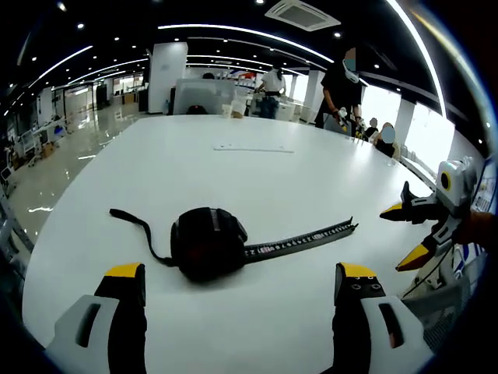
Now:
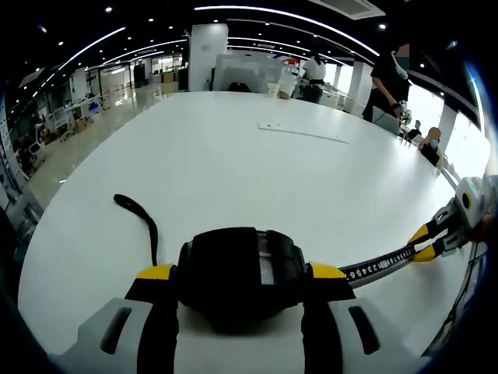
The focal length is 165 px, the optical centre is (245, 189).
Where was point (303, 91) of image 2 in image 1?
[259, 105]
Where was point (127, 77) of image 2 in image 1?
[89, 98]
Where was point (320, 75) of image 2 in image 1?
[276, 87]
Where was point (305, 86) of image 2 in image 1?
[261, 99]
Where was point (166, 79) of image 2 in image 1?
[127, 100]
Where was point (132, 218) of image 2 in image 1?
[128, 225]
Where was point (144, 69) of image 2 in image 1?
[106, 90]
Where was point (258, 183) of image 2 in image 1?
[215, 192]
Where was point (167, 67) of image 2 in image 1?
[128, 87]
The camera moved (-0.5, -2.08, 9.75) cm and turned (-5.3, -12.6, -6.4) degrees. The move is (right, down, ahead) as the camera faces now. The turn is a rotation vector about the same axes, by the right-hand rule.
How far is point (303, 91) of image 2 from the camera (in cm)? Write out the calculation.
Same point in image 1: (259, 105)
Lens distortion: too large to triangulate
Depth ≈ 235.4 cm
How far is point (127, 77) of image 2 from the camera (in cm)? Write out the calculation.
Same point in image 1: (89, 98)
Lens distortion: too large to triangulate
Depth ≈ 331.0 cm
